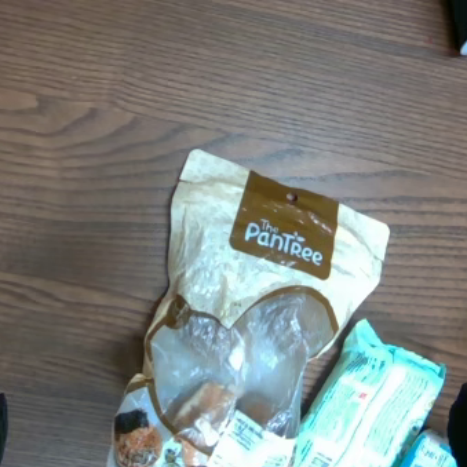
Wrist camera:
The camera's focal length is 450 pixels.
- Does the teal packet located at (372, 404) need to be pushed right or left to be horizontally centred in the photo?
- Left
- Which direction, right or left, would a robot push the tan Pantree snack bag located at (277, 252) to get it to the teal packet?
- Right
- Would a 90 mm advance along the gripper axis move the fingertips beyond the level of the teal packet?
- Nope
